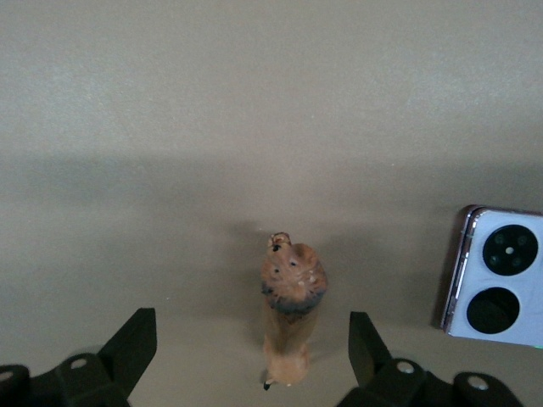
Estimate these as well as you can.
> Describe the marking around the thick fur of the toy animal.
A dark, blackish band runs along the edge of its reddish-brown mane.
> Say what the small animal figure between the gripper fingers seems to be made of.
Painted plastic or rubber
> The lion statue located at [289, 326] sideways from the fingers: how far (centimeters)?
1.8 centimetres to the right
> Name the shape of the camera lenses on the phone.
Round
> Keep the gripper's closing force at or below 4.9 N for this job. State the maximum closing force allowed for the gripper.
4.9 N
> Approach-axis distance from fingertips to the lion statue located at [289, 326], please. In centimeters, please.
0.6 centimetres
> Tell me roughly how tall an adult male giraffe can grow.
An adult male giraffe can grow to about 5.5 metres tall.
